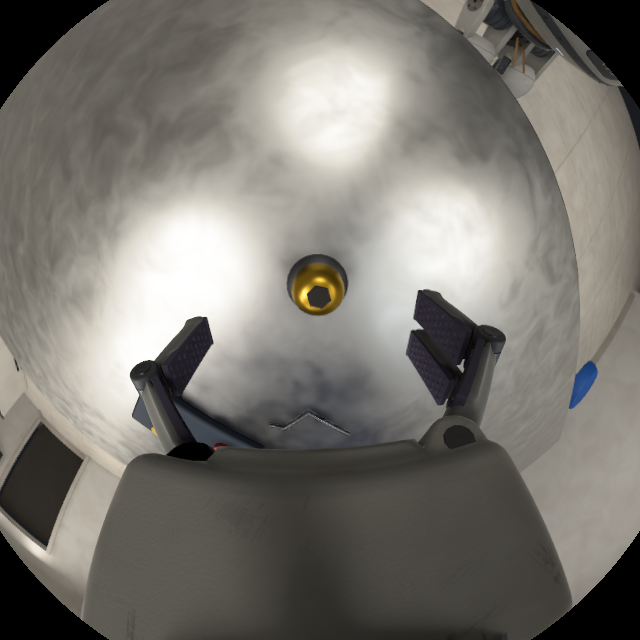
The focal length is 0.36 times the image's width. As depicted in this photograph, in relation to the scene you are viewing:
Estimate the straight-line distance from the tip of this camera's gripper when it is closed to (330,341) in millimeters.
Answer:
112

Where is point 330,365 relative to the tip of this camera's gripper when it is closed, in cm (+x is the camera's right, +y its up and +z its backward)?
(1.7, -4.7, -12.4)

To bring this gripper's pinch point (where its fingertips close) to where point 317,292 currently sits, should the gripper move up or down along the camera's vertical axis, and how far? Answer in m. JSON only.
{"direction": "up", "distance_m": 0.025}

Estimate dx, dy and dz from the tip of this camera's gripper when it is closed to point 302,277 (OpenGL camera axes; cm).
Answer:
(-0.9, 3.7, -4.8)

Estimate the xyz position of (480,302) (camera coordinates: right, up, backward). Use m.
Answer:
(0.190, 0.021, -0.227)

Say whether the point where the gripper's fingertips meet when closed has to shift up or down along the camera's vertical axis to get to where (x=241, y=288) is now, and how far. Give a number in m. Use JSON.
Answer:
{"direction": "up", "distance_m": 0.034}

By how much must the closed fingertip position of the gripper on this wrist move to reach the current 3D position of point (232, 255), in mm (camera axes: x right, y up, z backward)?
(-74, 62, -63)

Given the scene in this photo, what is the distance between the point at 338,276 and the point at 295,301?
1.60 inches

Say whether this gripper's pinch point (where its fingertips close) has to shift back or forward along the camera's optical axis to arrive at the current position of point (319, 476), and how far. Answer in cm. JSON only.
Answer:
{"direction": "back", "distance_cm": 9.8}

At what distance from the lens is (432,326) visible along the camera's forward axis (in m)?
0.108

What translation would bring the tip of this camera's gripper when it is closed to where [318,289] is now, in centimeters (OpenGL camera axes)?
(0.4, 2.7, -4.6)

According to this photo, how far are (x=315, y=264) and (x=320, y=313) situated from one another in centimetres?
4.1

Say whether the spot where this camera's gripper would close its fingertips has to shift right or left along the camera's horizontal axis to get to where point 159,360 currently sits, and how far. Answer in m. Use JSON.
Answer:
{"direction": "left", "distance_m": 0.067}

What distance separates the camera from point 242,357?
24.4 cm

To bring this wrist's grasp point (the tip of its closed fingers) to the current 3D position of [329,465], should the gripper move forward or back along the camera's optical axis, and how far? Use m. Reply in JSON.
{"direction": "back", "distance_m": 0.093}

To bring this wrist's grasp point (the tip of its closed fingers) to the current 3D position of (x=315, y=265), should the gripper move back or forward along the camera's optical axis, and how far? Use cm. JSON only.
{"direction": "forward", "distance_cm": 5.4}

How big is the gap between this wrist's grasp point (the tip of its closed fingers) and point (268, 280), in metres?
0.096

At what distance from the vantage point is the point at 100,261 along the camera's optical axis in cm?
17.8

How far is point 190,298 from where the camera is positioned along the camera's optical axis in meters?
0.209

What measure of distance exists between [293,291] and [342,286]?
40 mm
